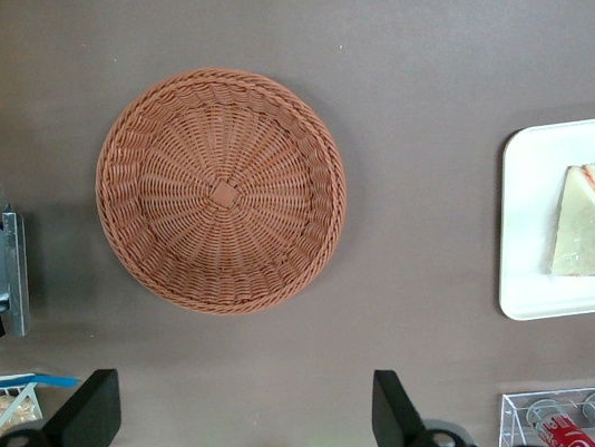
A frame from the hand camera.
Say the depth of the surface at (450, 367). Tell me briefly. The distance between the lens and the surface at (450, 367) is 640 mm.
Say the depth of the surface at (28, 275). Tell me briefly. The distance between the lens and the surface at (28, 275) is 579 mm.
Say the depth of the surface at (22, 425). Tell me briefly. The distance between the lens and the surface at (22, 425) is 605 mm.
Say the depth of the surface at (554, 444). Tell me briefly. The distance between the lens and the surface at (554, 444) is 603 mm.
